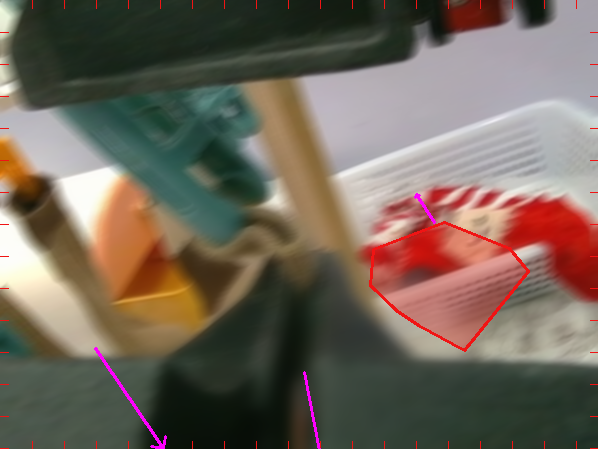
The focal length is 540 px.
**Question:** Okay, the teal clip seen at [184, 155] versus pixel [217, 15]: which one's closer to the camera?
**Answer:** pixel [217, 15]

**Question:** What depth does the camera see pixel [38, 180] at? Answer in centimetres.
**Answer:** 38.0 centimeters

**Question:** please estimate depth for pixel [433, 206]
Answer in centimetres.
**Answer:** 68.9 centimeters

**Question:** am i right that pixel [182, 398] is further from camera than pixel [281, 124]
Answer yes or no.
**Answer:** no

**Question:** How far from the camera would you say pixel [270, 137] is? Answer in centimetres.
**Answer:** 33.3 centimeters

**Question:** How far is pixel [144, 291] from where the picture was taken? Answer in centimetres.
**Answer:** 66.3 centimeters

